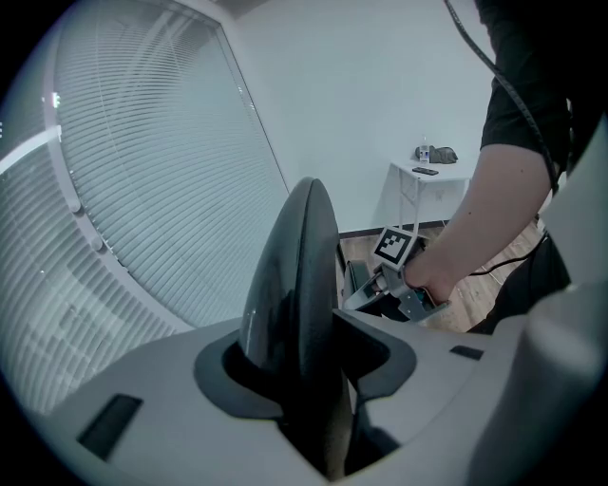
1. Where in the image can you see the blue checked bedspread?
no blue checked bedspread in view
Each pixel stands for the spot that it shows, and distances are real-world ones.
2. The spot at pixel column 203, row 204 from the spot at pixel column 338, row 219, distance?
127.6 cm
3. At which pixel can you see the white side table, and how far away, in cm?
column 428, row 175, 69.1 cm
